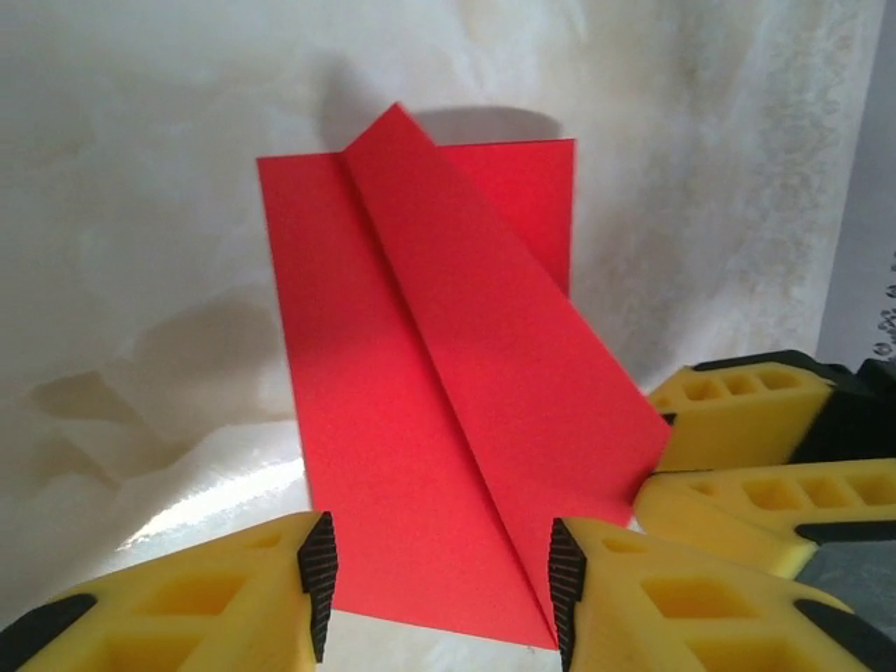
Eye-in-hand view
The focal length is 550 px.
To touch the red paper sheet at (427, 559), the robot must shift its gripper 0 centimetres left, 5 centimetres down and 4 centimetres forward.
